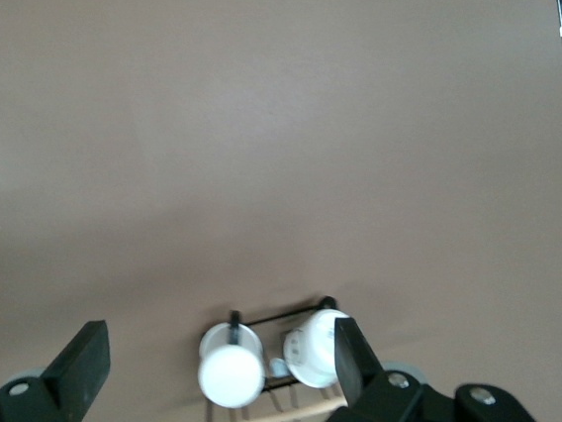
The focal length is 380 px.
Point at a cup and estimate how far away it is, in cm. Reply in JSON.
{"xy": [310, 343], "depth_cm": 53.6}
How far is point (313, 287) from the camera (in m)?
0.668
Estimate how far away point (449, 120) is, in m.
0.660
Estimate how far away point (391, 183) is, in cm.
66.2
